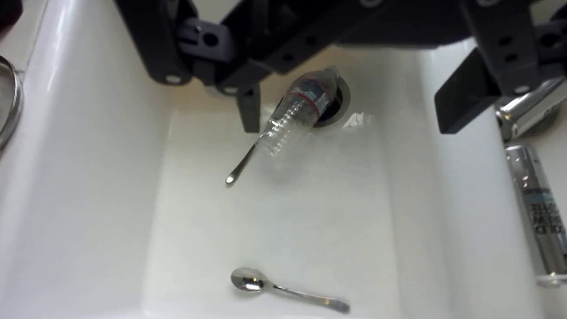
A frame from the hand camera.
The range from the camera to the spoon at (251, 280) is 277mm.
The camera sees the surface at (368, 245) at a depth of 275mm.
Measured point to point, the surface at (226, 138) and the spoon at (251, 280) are 133mm apart.
